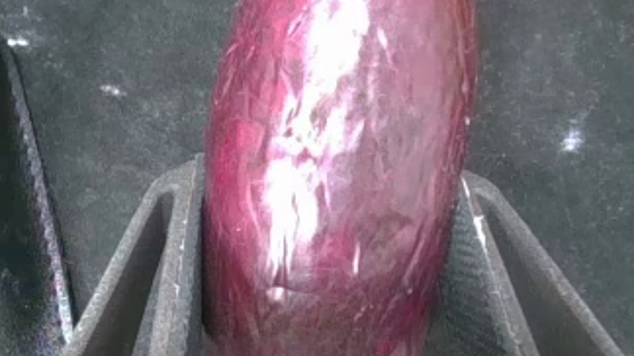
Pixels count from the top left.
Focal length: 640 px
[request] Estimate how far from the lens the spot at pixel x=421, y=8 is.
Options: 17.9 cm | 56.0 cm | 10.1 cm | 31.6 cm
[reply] 10.1 cm
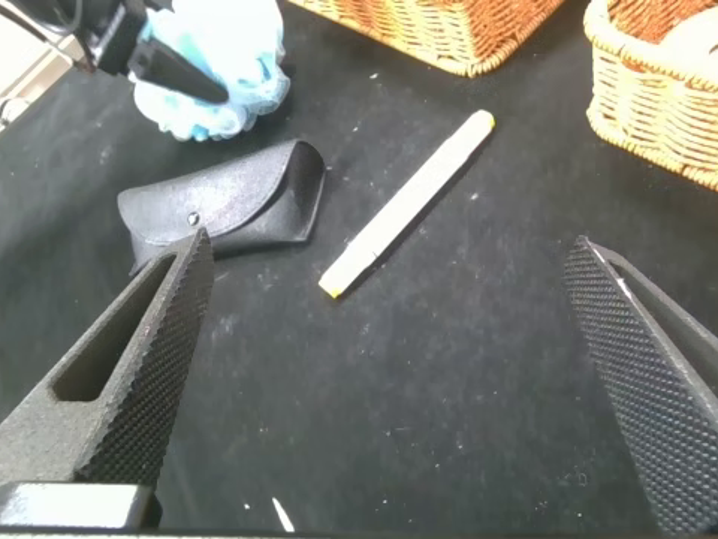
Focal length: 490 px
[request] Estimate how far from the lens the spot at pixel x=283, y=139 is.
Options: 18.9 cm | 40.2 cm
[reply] 40.2 cm
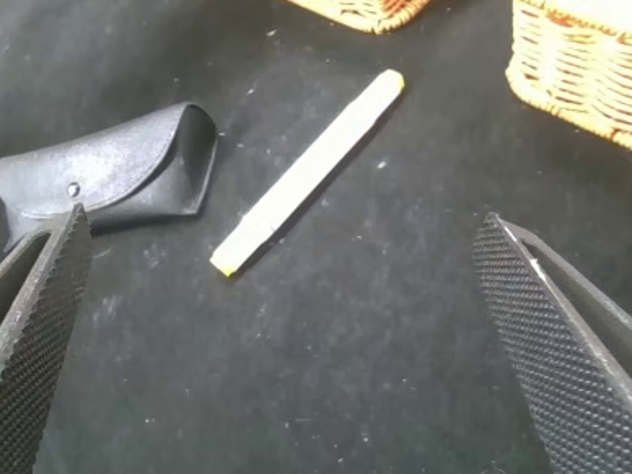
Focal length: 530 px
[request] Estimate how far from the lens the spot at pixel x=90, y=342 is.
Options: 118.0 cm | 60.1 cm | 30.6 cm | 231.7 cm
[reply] 30.6 cm
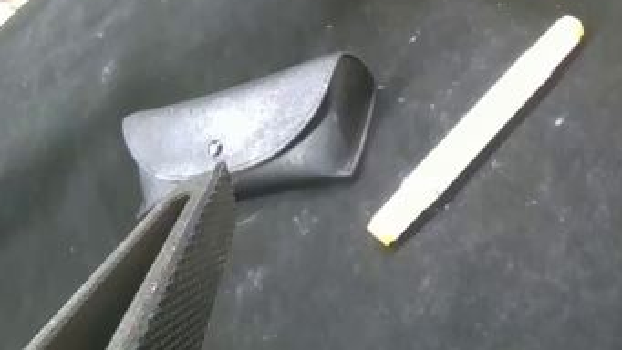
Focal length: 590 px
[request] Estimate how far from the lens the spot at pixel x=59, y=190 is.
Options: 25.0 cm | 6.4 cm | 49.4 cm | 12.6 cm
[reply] 49.4 cm
